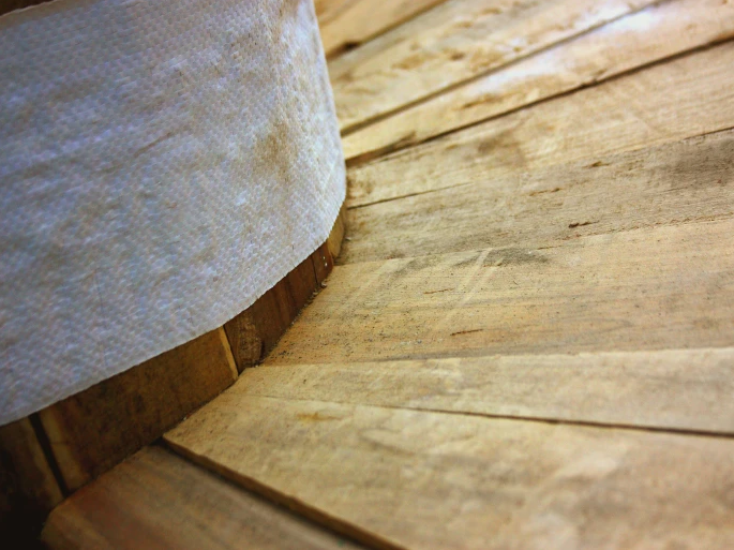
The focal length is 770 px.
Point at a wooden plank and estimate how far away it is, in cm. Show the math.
Location: (134, 407)
Edge pixels: (55, 455), (228, 350)
Span in pixels = sqrt((228 - 55)^2 + (455 - 350)^2) = 202 px
True span ≈ 8.5 cm
Distance from the camera = focal length * true span / span in pixels = 770 * 8.5 / 202 = 32.4 cm
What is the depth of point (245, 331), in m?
0.361
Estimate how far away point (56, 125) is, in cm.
28.8
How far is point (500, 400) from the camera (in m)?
0.277
